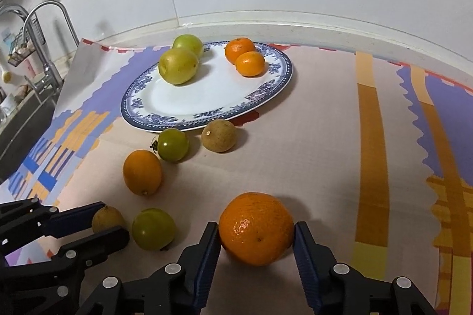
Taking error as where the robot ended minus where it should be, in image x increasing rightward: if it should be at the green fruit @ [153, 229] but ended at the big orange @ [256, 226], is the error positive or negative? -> positive
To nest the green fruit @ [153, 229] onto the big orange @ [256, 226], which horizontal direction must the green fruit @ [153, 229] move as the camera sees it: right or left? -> right
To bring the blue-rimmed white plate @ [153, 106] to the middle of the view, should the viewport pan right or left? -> left
